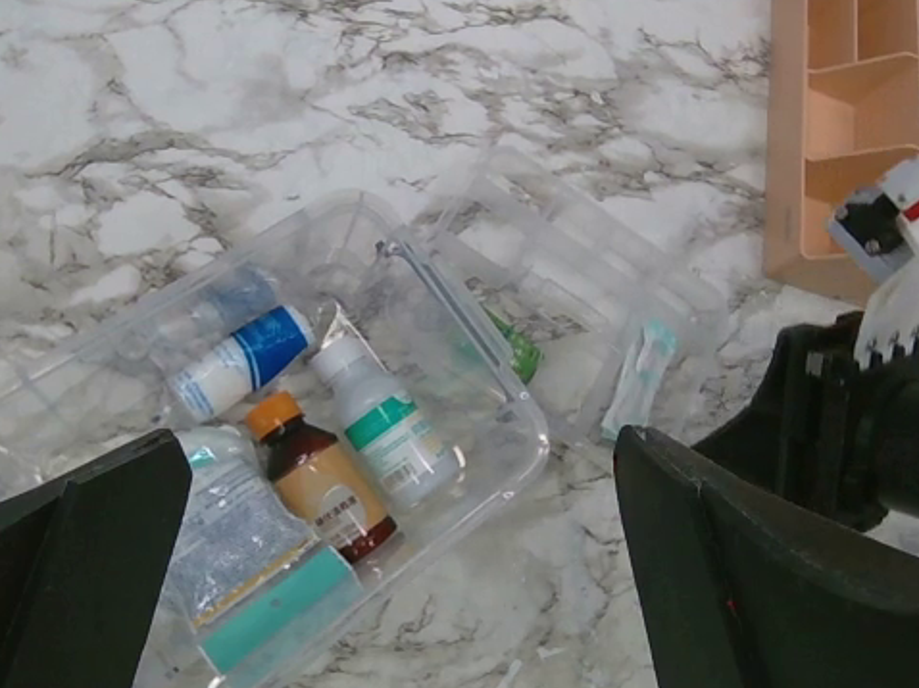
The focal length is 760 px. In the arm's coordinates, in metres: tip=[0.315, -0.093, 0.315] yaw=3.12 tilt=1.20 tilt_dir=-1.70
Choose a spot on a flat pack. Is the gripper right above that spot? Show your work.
Flat pack: at (266, 581)
Spot straight below the gripper: (289, 535)
Offset right in the picture: about -0.011 m
Offset up in the picture: about -0.022 m
Picture right, in the arm's axes = (cos(yaw), sin(yaw)) = (cos(3.12), sin(3.12)) = (-1.000, 0.022)
Picture up, in the arm's axes = (-sin(yaw), cos(yaw)) = (-0.022, -1.000)
Move = offset right * picture right + offset up * picture up = -0.011 * (-1.000, 0.022) + (-0.022) * (-0.022, -1.000) = (0.011, 0.022) m
New position = tip + move = (0.315, -0.093) + (0.011, 0.022) = (0.326, -0.071) m
Distance to move = sqrt(0.011^2 + 0.022^2) = 0.025 m
Lined up (within 0.02 m)? 0.025 >= 0.02, so no
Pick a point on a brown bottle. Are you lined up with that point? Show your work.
Brown bottle: at (318, 481)
Spot straight below the gripper: (289, 535)
Offset right in the picture: about 0.013 m
Offset up in the picture: about 0.028 m
Picture right, in the arm's axes = (cos(yaw), sin(yaw)) = (cos(3.12), sin(3.12)) = (-1.000, 0.022)
Picture up, in the arm's axes = (-sin(yaw), cos(yaw)) = (-0.022, -1.000)
Move = offset right * picture right + offset up * picture up = 0.013 * (-1.000, 0.022) + 0.028 * (-0.022, -1.000) = (-0.014, -0.028) m
New position = tip + move = (0.315, -0.093) + (-0.014, -0.028) = (0.301, -0.121) m
Distance to move = sqrt((-0.014)^2 + (-0.028)^2) = 0.031 m
Lined up (within 0.02 m)? 0.031 >= 0.02, so no
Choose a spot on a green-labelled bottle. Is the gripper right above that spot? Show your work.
Green-labelled bottle: at (387, 427)
Spot straight below the gripper: (289, 535)
Offset right in the picture: about 0.050 m
Offset up in the picture: about 0.058 m
Picture right, in the arm's axes = (cos(yaw), sin(yaw)) = (cos(3.12), sin(3.12)) = (-1.000, 0.022)
Picture up, in the arm's axes = (-sin(yaw), cos(yaw)) = (-0.022, -1.000)
Move = offset right * picture right + offset up * picture up = 0.050 * (-1.000, 0.022) + 0.058 * (-0.022, -1.000) = (-0.051, -0.057) m
New position = tip + move = (0.315, -0.093) + (-0.051, -0.057) = (0.264, -0.150) m
Distance to move = sqrt((-0.051)^2 + (-0.057)^2) = 0.076 m
Lined up (within 0.02 m)? 0.076 >= 0.02, so no
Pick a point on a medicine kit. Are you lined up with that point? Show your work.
Medicine kit: at (31, 416)
Spot straight below the gripper: (289, 535)
Offset right in the picture: about -0.138 m
Offset up in the picture: about 0.065 m
Picture right, in the arm's axes = (cos(yaw), sin(yaw)) = (cos(3.12), sin(3.12)) = (-1.000, 0.022)
Picture up, in the arm's axes = (-sin(yaw), cos(yaw)) = (-0.022, -1.000)
Move = offset right * picture right + offset up * picture up = -0.138 * (-1.000, 0.022) + 0.065 * (-0.022, -1.000) = (0.137, -0.068) m
New position = tip + move = (0.315, -0.093) + (0.137, -0.068) = (0.452, -0.161) m
Distance to move = sqrt(0.137^2 + (-0.068)^2) = 0.153 m
Lined up (within 0.02 m)? 0.153 >= 0.02, so no
